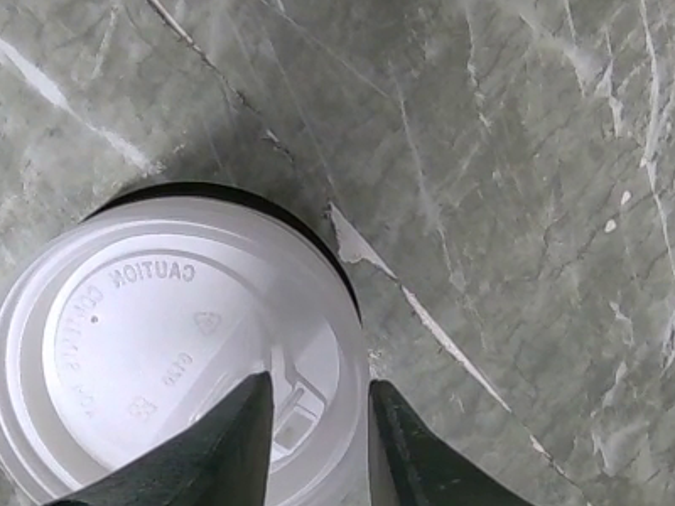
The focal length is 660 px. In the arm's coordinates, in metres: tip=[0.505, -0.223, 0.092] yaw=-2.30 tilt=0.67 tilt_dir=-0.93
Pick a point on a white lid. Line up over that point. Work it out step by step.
White lid: at (176, 297)
Where the gripper would land: (313, 375)
Gap right in the image ≈ -0.031 m
Gap up in the image ≈ 0.020 m
Image right, in the arm's axes = (cos(yaw), sin(yaw)) = (cos(-2.30), sin(-2.30)) = (-0.666, -0.746)
Image up, in the arm's axes = (-sin(yaw), cos(yaw)) = (0.746, -0.666)
Move = gap right × image right + gap up × image up = -0.031 × (-0.666, -0.746) + 0.020 × (0.746, -0.666) = (0.036, 0.010) m
New position = tip + move = (0.505, -0.223) + (0.036, 0.010) = (0.541, -0.213) m
Length of the move = √(0.036² + 0.010²) = 0.037 m
Already lined up (within 0.02 m)? 0.037 ≥ 0.02, so no
